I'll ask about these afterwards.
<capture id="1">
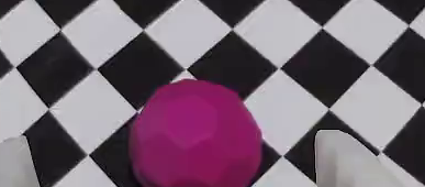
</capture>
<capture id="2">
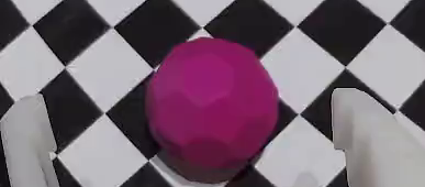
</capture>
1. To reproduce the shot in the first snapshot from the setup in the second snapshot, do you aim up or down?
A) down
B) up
B)
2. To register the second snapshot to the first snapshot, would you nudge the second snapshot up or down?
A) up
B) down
B)
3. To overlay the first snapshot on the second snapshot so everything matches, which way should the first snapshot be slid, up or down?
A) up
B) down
A)
